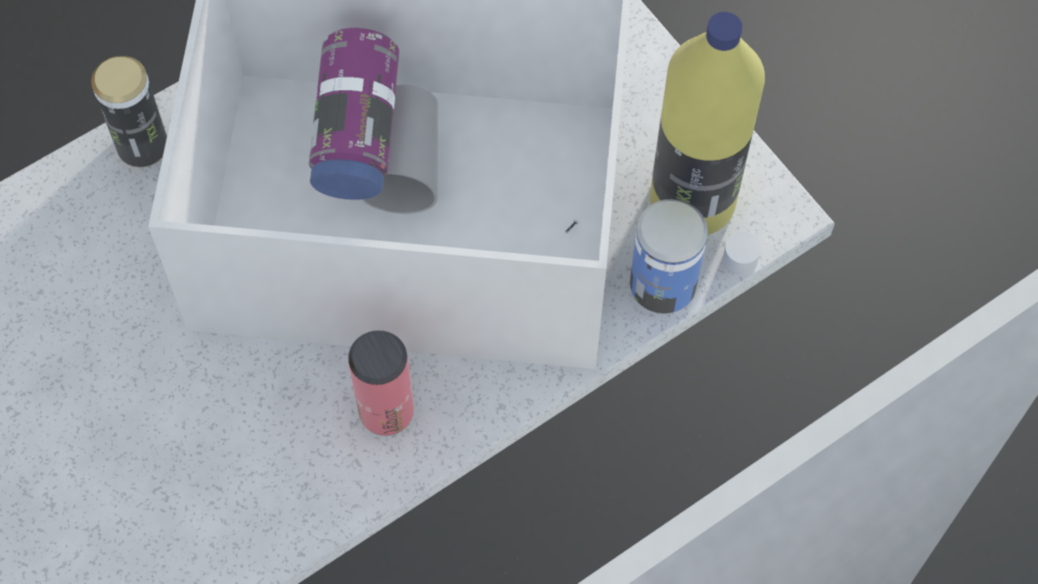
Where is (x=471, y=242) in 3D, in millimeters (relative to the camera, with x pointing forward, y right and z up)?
(1852, -47, 49)

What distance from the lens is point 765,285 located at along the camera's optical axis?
2.641 meters

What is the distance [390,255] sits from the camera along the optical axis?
63.66 inches

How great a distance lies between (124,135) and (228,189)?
118 millimetres

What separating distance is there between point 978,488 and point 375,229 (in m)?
1.058

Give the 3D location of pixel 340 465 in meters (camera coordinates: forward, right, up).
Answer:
(1.754, -0.168, -0.164)

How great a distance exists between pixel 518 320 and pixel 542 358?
0.086 metres

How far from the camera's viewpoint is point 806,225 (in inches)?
73.46

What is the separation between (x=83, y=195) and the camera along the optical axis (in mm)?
1877

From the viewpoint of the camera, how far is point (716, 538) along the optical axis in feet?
4.407

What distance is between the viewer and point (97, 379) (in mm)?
1790

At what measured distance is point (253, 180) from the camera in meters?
1.882

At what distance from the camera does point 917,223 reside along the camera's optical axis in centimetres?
268.5

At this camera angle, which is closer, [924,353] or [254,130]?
[924,353]

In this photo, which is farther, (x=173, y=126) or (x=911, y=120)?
(x=911, y=120)

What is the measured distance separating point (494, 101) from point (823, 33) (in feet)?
3.428

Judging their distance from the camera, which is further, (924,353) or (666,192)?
(666,192)

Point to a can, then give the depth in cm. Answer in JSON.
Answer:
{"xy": [381, 382], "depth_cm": 164.8}
